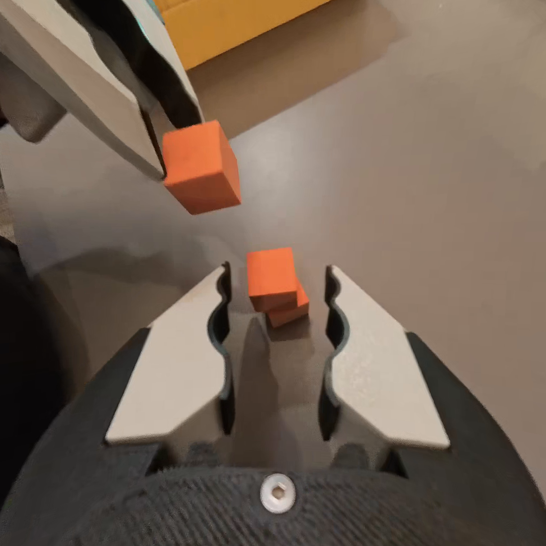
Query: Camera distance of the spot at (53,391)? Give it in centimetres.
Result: I'd estimate 18.0 centimetres.
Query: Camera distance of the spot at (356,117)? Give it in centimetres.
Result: I'd estimate 26.0 centimetres.
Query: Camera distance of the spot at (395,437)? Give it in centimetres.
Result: I'd estimate 5.9 centimetres.
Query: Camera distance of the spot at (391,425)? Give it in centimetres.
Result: I'd estimate 6.2 centimetres.
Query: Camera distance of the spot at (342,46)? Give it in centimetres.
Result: I'd estimate 30.0 centimetres.
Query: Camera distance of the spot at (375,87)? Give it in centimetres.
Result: I'd estimate 27.3 centimetres.
